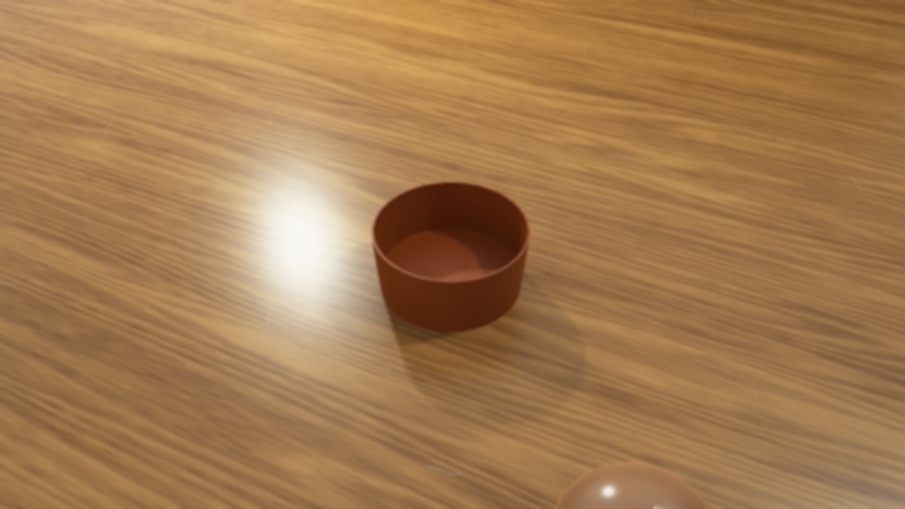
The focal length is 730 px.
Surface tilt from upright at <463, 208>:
3 degrees
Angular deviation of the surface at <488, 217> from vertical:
4 degrees
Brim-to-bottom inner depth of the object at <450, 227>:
3 cm
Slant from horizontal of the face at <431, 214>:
86 degrees
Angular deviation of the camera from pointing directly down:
49 degrees
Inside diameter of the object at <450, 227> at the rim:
9 cm
